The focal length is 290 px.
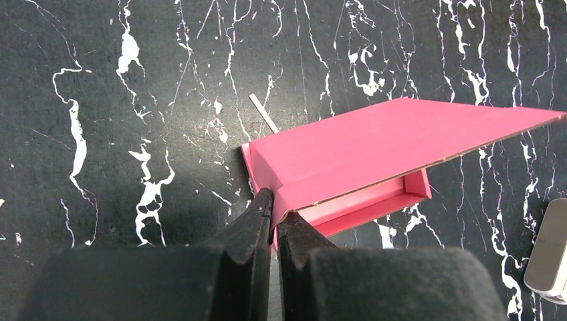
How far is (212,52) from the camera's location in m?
0.21

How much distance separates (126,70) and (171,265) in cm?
19.8

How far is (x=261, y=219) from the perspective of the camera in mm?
103

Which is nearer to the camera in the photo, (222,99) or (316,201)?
(316,201)

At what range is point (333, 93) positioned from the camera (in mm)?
240

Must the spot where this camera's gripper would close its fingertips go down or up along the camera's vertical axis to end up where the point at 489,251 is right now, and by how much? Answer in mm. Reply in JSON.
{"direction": "down", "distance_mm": 72}

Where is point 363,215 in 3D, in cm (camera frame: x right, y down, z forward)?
(6.7, 4.1, 22.8)

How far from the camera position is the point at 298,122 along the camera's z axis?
9.06 inches

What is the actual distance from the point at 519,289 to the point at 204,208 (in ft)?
1.12

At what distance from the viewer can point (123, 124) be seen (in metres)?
0.19

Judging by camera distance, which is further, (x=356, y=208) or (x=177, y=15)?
(x=356, y=208)

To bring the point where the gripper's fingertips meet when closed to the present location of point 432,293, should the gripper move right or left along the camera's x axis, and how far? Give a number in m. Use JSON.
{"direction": "right", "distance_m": 0.019}

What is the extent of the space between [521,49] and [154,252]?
0.42 metres

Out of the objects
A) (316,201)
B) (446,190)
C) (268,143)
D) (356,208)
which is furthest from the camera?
(446,190)

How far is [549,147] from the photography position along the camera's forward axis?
1.063 ft

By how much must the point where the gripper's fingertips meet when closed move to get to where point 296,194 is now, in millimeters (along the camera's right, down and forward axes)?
(9, -6, -38)

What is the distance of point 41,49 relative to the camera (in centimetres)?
17.8

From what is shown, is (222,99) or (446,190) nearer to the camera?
(222,99)

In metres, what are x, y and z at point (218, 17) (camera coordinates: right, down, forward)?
(-0.044, -0.107, 0.212)

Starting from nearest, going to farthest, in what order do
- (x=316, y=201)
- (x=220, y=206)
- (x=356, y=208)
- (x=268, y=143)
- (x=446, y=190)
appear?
(x=316, y=201), (x=268, y=143), (x=220, y=206), (x=356, y=208), (x=446, y=190)

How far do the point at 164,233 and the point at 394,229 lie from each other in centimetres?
19.2

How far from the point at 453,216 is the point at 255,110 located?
217 mm

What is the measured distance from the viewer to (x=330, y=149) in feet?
0.51

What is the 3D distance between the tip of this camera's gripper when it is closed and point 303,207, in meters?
0.05

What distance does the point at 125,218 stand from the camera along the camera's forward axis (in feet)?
0.63

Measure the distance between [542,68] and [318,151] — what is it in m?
0.34

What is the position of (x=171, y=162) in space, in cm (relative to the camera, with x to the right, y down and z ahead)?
(-7.4, -0.1, 20.1)
